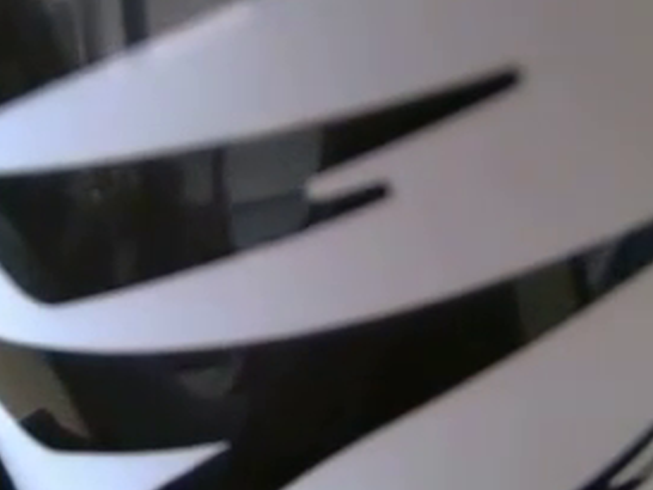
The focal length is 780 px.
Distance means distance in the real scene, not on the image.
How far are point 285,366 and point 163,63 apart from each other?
0.063ft

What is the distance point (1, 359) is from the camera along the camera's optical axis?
0.052 m

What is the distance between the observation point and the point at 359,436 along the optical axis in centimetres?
5.0

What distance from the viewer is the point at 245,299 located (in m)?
0.045

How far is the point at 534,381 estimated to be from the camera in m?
0.049

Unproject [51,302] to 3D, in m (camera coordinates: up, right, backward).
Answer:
(-0.004, -0.017, -0.047)

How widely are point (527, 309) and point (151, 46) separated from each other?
0.083 feet

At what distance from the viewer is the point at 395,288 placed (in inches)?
1.74

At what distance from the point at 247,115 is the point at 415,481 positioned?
0.028m

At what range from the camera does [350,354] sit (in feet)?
0.152

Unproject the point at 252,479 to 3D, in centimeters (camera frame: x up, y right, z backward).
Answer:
(-1.6, -0.5, -5.2)

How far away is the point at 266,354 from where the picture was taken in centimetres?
4.7

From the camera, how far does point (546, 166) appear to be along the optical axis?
4.2 cm

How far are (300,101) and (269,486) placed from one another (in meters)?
0.027

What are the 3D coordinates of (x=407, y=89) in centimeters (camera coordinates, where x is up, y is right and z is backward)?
(0.8, 0.4, -4.0)

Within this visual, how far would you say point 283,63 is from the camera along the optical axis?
39mm

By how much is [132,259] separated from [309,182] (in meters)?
0.011
